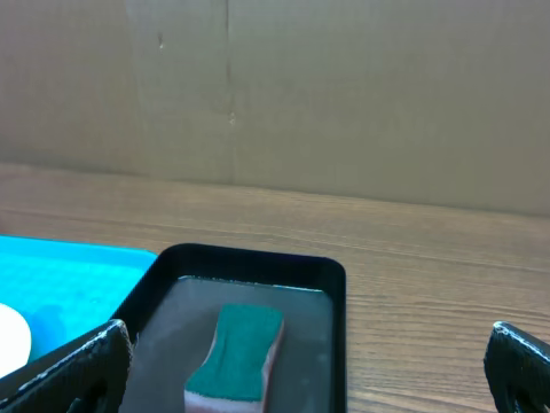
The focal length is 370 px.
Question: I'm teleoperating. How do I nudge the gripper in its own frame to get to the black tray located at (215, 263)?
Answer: Left by 9.7 centimetres, down by 14.7 centimetres and forward by 25.9 centimetres.

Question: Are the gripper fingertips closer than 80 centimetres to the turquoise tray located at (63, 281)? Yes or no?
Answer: Yes.

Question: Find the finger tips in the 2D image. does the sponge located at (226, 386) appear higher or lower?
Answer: Lower.

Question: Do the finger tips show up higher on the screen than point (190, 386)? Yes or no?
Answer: Yes.

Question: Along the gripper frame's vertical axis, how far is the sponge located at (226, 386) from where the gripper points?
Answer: Down by 14.6 centimetres.

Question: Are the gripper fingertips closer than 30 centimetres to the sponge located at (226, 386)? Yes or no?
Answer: Yes.

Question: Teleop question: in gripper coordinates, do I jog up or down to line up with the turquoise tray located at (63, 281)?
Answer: Down.

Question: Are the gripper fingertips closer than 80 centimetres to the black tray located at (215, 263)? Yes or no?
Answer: Yes.

